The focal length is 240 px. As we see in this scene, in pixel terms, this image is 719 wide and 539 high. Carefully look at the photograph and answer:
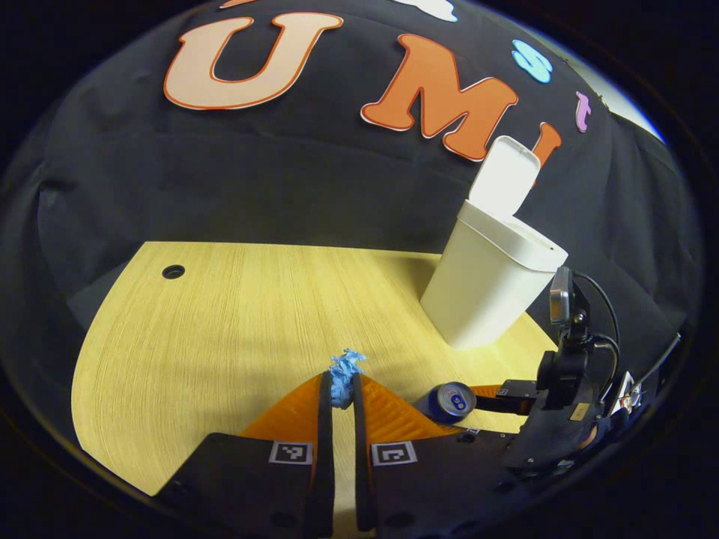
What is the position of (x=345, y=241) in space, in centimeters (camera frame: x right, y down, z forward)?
(-3.6, -8.4, 62.5)

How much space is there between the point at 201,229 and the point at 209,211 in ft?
0.20

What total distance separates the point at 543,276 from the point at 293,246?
0.59 m

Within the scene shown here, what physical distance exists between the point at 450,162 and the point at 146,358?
0.78m

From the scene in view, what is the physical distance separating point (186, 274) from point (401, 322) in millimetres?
479

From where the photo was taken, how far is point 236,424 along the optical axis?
0.728 feet

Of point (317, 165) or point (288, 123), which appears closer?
point (288, 123)

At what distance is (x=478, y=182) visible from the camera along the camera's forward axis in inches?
16.05

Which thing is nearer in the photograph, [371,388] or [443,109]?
[371,388]

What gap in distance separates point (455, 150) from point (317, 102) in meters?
0.35

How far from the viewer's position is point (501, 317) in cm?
39.8

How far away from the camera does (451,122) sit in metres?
0.42

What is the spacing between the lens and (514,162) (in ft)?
1.27

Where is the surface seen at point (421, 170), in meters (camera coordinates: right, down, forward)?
(0.151, -0.269, 0.517)

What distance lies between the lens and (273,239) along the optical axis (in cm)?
55.7

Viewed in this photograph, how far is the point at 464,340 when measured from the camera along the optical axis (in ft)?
1.45

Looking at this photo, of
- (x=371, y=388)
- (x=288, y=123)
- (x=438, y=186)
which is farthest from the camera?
(x=438, y=186)

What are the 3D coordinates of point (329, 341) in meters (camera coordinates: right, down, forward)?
(-0.050, 0.143, 0.398)

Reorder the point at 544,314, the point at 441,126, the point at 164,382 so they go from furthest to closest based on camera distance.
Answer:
the point at 544,314 > the point at 441,126 > the point at 164,382

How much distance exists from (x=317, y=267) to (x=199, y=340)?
0.34 metres

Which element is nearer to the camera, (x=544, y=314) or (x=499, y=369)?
(x=499, y=369)

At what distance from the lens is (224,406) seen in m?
0.24

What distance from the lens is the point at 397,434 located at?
7.0cm
